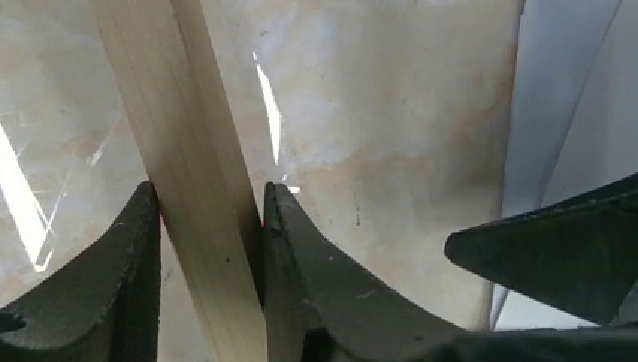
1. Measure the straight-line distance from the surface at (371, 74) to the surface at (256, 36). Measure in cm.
Around 4.7 cm.
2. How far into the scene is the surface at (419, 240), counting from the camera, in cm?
Its depth is about 28.9 cm.
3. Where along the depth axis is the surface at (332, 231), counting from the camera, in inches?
11.0 in, roughly.
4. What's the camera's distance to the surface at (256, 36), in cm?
23.6 cm.
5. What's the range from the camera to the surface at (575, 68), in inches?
It's roughly 10.3 in from the lens.
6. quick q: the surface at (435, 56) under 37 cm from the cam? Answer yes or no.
Yes
